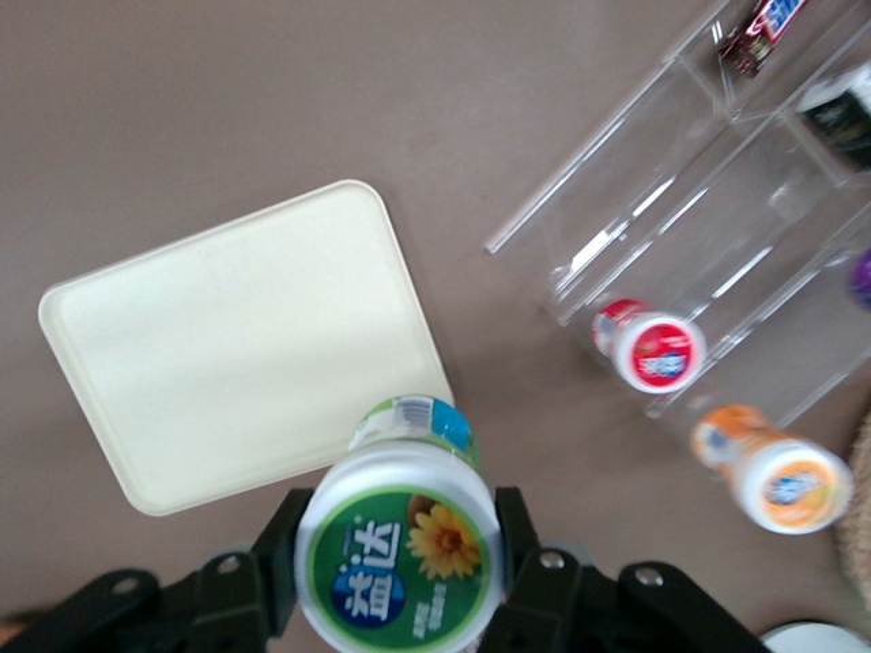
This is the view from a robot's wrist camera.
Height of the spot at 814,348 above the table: 0 cm
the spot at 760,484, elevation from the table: 23 cm
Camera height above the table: 52 cm
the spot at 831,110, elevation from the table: 12 cm
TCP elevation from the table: 38 cm
